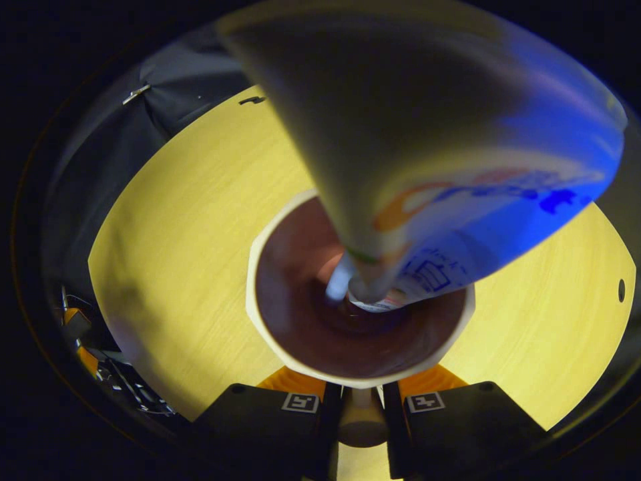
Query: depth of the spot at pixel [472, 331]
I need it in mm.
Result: ~137 millimetres
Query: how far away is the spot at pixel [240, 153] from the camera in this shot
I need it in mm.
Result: ~277 millimetres
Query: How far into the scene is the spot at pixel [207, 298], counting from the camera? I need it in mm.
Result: ~196 millimetres
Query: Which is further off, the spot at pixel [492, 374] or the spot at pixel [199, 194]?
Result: the spot at pixel [199, 194]
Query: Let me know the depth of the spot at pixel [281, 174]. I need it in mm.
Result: ~241 millimetres
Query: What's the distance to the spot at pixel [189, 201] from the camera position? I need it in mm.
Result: ~261 millimetres
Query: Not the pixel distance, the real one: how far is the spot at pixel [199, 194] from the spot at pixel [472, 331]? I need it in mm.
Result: ~366 millimetres
